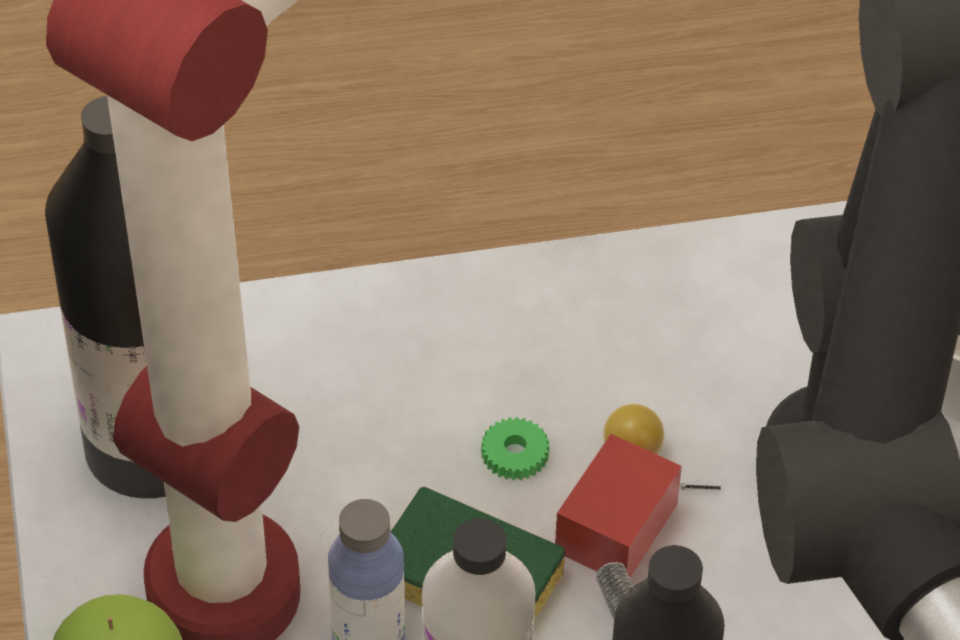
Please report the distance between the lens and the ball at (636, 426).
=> approximately 1.76 metres
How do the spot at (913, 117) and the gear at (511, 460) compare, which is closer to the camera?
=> the spot at (913, 117)
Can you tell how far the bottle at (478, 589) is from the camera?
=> approximately 1.55 metres
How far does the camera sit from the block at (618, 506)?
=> approximately 1.72 metres
